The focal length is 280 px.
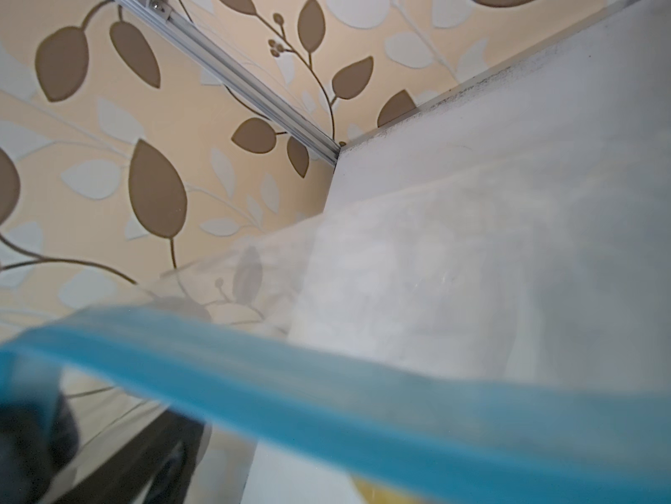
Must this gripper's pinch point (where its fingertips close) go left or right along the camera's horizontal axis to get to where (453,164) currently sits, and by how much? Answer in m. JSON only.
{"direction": "right", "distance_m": 0.159}

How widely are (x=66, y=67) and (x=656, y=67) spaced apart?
0.705 meters

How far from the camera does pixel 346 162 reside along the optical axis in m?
0.602

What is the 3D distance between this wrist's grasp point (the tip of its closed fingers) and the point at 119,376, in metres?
0.063

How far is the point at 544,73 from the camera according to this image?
1.049 ft

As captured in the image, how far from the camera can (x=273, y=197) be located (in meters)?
0.613

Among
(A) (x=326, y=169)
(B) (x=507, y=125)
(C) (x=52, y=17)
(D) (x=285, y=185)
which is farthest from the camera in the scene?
(A) (x=326, y=169)

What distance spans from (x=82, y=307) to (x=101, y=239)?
0.311 ft

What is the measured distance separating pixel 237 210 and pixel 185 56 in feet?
0.891

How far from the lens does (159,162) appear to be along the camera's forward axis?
1.586ft

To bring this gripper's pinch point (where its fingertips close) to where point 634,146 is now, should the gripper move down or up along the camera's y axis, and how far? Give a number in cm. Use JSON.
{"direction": "up", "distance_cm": 13.3}

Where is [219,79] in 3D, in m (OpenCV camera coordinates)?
(-0.224, -0.314, 0.547)

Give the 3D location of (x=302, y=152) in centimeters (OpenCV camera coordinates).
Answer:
(-7.7, -22.0, 66.3)

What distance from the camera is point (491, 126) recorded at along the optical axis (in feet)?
1.155

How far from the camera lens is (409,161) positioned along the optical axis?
44.6cm

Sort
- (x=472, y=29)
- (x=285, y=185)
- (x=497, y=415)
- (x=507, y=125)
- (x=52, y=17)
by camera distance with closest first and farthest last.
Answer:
(x=497, y=415), (x=507, y=125), (x=472, y=29), (x=52, y=17), (x=285, y=185)

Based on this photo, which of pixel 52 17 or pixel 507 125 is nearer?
pixel 507 125

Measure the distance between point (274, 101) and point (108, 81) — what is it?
0.274 m

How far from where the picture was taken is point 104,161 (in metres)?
0.438

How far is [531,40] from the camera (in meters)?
0.359

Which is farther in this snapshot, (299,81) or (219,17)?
(299,81)

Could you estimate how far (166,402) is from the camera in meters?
0.081

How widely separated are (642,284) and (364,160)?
43.0cm

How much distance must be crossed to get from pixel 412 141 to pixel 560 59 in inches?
7.83

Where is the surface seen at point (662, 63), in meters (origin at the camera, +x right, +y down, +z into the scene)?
(0.287, -0.155, 0.237)

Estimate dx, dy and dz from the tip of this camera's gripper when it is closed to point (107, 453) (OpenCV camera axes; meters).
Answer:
(-0.336, 0.227, 0.334)

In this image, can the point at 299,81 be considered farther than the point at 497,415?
Yes
